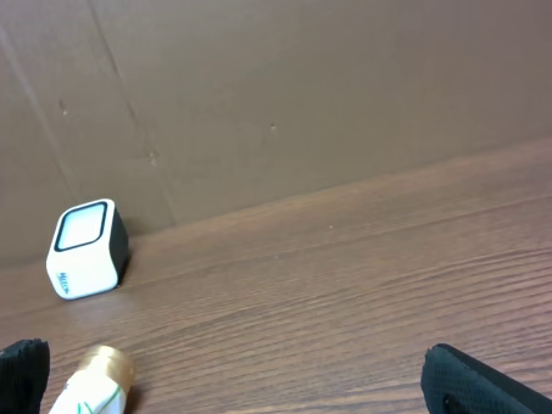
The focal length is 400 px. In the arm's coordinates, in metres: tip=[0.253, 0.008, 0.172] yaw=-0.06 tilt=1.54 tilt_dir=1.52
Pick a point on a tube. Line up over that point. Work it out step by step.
Tube: at (85, 413)
Going straight down, the gripper lands: below the picture
Gap right in the picture: about -0.156 m
Gap up in the picture: about 0.123 m
Picture right, in the arm's axes = (cos(yaw), sin(yaw)) = (cos(-0.06), sin(-0.06)) = (0.998, -0.060)
Picture up, in the arm's axes = (-sin(yaw), cos(yaw)) = (0.060, 0.998)
Move = gap right * picture right + gap up * picture up = -0.156 * (0.998, -0.060) + 0.123 * (0.060, 0.998) = (-0.148, 0.132) m
Goal = tip + move = (0.253, 0.008) + (-0.148, 0.132) = (0.105, 0.140) m
Length of the move = sqrt((-0.148)^2 + 0.132^2) = 0.198 m
Lined up already (within 0.02 m)? 0.198 >= 0.02, so no
